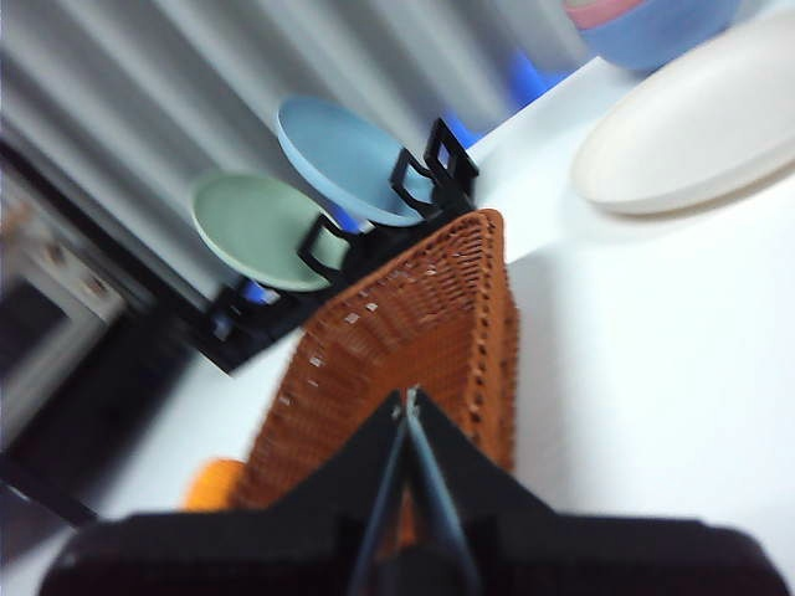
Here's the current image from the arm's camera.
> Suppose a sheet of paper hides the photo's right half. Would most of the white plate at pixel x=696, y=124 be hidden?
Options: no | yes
yes
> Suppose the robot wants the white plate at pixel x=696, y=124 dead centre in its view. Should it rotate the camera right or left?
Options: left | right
right
